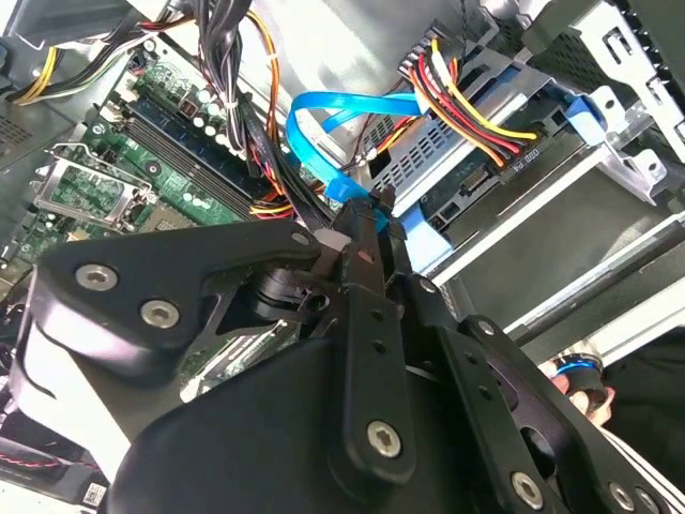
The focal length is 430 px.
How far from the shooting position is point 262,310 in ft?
0.348

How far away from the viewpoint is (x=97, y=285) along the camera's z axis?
6.8 centimetres

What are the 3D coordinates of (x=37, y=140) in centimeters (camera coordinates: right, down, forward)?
(-19.3, -7.3, 26.8)

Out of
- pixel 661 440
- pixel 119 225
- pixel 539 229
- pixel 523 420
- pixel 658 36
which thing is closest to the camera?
pixel 523 420

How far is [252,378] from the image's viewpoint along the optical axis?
0.070m

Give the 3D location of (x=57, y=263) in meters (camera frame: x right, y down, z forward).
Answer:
(-0.045, 0.001, 0.067)

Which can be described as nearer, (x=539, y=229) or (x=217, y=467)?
(x=217, y=467)

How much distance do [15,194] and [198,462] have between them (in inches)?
12.05

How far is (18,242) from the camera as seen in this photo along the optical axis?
0.346 m

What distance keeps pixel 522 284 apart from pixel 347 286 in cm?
17.8

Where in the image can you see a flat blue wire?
(334, 119)

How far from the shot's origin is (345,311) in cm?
8.9

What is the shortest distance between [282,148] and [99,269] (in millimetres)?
204

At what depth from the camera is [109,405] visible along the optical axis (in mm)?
62

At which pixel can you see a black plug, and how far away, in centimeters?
[520, 162], 16.2 centimeters

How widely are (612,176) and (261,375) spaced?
0.206 meters

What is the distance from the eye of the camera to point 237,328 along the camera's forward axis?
4.04 inches

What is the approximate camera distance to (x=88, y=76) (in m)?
0.275

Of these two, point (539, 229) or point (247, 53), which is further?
point (247, 53)
